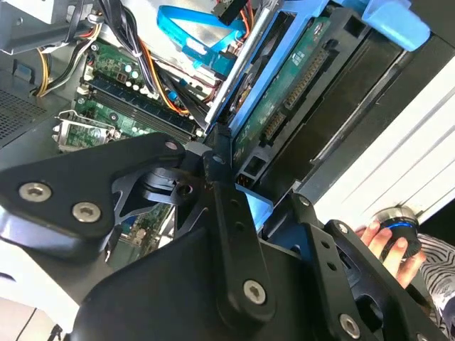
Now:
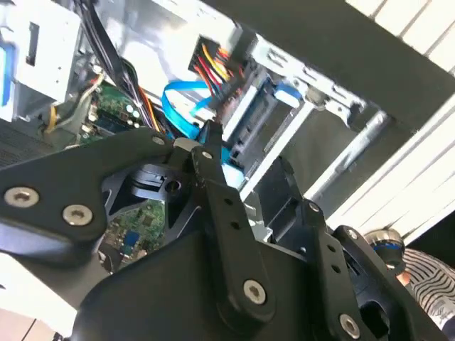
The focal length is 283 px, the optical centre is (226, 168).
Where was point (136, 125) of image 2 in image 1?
[135, 87]
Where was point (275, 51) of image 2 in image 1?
out of view
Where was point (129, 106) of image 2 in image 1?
[127, 66]
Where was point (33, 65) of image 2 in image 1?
out of view
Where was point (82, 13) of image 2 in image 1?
out of view
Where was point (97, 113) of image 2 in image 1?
[93, 74]
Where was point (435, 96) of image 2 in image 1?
out of view
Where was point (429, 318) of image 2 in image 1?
on the gripper
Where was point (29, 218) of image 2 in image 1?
on the gripper
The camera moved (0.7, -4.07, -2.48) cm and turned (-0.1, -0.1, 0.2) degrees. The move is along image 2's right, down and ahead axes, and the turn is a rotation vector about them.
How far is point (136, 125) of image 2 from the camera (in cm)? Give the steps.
Same point in image 1: (135, 87)
Lens distortion: small
Corrected for the turn = (135, 87) rotated by (0.1, 0.1, -0.2) degrees = (135, 87)
Shift in y = 87 − 125 = -38 px
Pixels from centre = 87 − 168 = -81 px
Depth = (focal length × move down − pixels from centre × move ahead) ÷ shift = (283 × (-4.07) − (-81) × (-2.48)) ÷ (-38) = (-1151.81 − 200.88) ÷ (-38) = -1352.69 ÷ (-38) = 35.6 cm
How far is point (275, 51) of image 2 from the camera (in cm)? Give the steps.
Same point in image 1: out of view, so can't triangulate
Depth by eye ≈ 16.5 cm
